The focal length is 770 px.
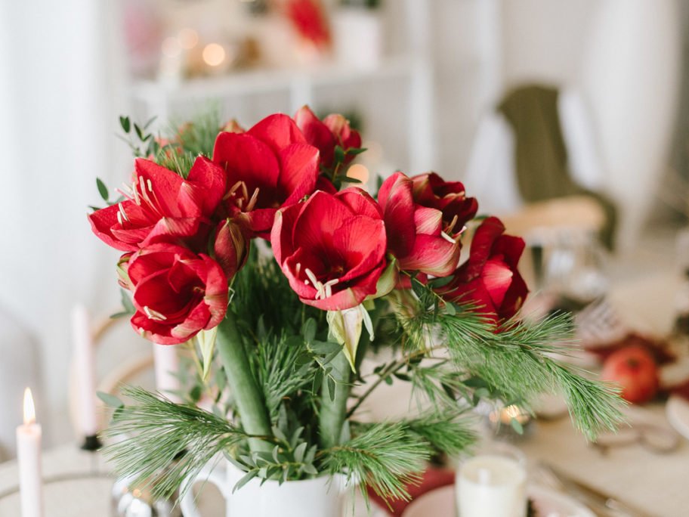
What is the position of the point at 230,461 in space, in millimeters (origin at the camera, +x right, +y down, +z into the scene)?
(-98, 174, 659)

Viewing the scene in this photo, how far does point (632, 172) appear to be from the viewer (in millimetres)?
3884

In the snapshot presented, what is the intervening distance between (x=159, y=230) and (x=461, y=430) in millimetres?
359

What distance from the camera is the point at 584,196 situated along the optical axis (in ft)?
10.7

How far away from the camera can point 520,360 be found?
65 centimetres

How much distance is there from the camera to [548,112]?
3.35 metres

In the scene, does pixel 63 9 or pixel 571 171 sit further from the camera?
pixel 571 171

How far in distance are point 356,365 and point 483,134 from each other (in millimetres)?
2883

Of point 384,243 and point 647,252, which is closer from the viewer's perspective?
point 384,243

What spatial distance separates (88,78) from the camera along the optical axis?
99.1 inches

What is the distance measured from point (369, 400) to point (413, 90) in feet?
8.80

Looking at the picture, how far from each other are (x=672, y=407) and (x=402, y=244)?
2.61ft

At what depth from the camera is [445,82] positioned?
3.99 metres

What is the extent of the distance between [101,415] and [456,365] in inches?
33.1

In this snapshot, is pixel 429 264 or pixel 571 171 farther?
pixel 571 171

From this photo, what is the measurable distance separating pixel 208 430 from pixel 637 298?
130 centimetres

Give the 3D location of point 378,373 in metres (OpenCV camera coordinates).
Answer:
(0.03, 0.11, 0.72)

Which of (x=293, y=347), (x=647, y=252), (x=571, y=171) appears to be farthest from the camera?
(x=647, y=252)

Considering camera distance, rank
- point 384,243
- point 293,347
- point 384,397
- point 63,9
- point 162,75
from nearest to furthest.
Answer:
1. point 384,243
2. point 293,347
3. point 384,397
4. point 63,9
5. point 162,75

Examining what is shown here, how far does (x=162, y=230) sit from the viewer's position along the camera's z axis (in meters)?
0.55

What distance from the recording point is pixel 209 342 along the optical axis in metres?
0.60

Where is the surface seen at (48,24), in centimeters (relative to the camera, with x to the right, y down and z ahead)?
(-96, -76, 250)

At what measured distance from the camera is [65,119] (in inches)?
102
